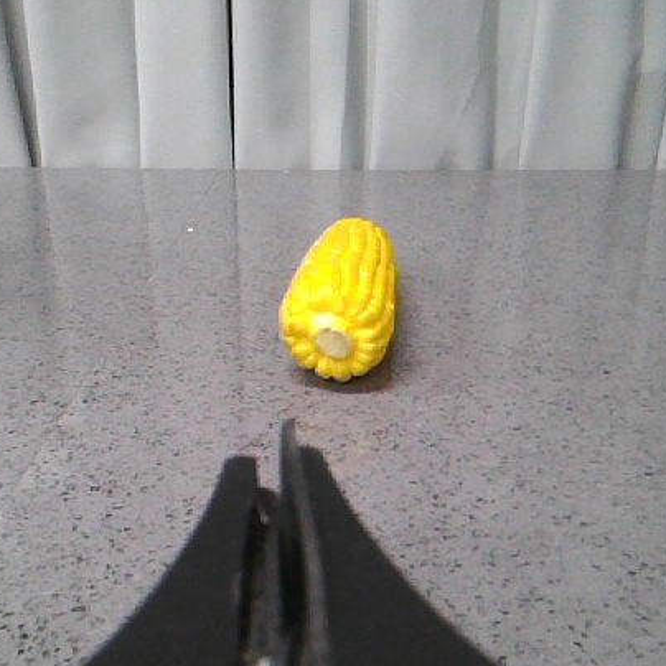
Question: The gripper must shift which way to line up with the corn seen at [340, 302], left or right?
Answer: Right, that's it.

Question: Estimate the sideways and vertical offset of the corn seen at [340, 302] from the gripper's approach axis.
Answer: The gripper should go 1.2 in right and 2.2 in down.

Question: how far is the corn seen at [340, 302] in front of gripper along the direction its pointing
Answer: Still 8.9 in.

